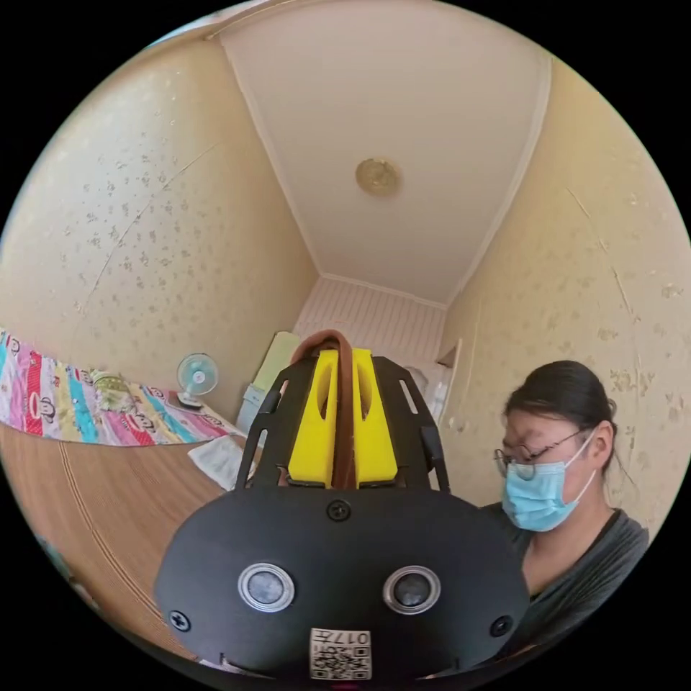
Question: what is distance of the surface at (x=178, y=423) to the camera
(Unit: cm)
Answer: Roughly 112.1 cm.

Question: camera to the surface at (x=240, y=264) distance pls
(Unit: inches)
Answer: Roughly 81.5 in.

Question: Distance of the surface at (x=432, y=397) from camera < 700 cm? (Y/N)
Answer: Y.

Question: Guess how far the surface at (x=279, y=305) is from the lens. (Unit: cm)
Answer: Roughly 305.7 cm.

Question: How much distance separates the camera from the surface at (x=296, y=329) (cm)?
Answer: Roughly 355.0 cm.

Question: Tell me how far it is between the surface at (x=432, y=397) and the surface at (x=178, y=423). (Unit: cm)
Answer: Roughly 311.0 cm.

